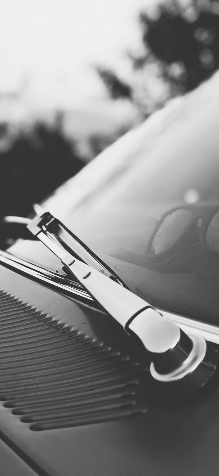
(1) How far is the chrome trim near (x=186, y=363) to the spot at pixel (x=138, y=331) in centimetres?
Solution: 3.6
(2) What's the camera depth reading for the chrome trim near (x=186, y=363) in centimetres?
Solution: 31.9
(3) how far away is the spot at pixel (x=87, y=373) from the camera in this shot
Report lengths in centimetres.
Solution: 35.7
(4) Compare the depth of the spot at pixel (x=138, y=331) and the spot at pixel (x=175, y=275). Which is farther?
Solution: spot at pixel (x=175, y=275)
(5) Is the spot at pixel (x=89, y=339) more distant from the camera than 19 cm?
Solution: yes
(6) Distance, the spot at pixel (x=89, y=339) to the spot at pixel (x=87, y=373) in centimetres?
Solution: 3.6
